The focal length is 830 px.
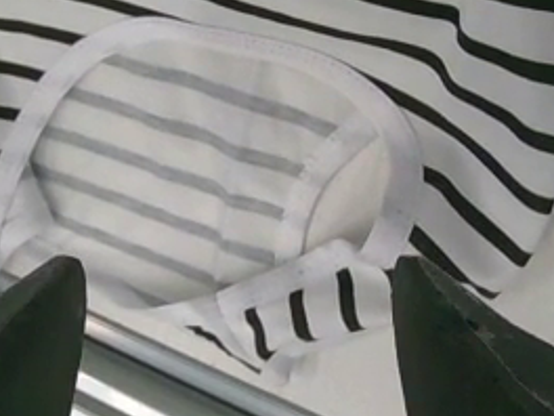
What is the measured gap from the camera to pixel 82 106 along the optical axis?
1.048 feet

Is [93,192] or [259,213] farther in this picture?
[93,192]

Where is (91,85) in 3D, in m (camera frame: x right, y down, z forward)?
(-0.072, -0.048, 0.315)

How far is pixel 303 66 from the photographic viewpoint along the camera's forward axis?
0.28 meters

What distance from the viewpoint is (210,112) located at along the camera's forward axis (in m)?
0.30

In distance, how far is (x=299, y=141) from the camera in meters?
0.29

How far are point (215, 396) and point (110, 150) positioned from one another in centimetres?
10.7

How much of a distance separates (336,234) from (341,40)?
6.9cm

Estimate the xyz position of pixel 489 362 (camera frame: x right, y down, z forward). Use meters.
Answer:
(0.024, 0.018, 0.096)

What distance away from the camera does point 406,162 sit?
26.7cm

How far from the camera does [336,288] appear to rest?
289mm

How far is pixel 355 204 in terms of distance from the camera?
0.29 metres

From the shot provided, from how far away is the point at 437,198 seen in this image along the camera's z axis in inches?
10.07

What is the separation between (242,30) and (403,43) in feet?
0.19

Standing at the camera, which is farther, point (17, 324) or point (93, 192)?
point (93, 192)

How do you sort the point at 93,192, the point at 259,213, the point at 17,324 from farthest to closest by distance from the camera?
the point at 93,192 → the point at 259,213 → the point at 17,324

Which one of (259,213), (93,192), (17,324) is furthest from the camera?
(93,192)

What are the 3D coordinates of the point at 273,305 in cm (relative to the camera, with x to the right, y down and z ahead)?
(-0.1, 3.4, 29.5)

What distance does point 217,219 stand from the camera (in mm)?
310

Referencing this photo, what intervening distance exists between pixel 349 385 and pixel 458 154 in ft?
0.33

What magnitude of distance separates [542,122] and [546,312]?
2.98 inches

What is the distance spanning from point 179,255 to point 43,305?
20.4cm

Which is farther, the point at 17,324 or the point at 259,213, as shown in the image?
the point at 259,213
